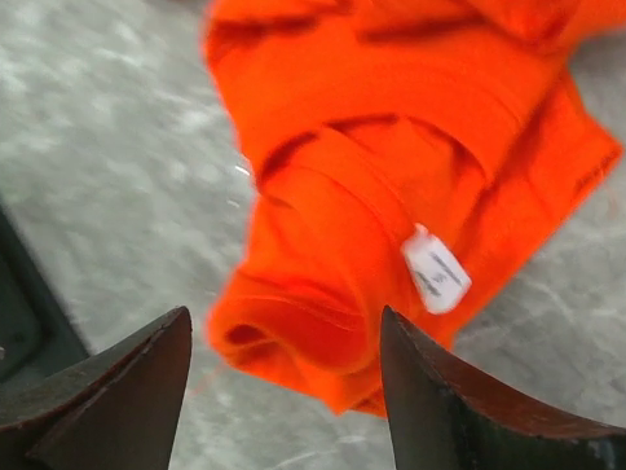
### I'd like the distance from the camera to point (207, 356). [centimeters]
24.4 centimeters

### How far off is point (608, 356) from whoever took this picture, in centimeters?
18.5 centimeters

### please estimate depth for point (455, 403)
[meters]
0.080 meters

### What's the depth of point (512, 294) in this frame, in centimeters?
19.7 centimeters

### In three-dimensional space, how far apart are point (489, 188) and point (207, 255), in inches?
5.1 inches

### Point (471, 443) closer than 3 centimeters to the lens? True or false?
false

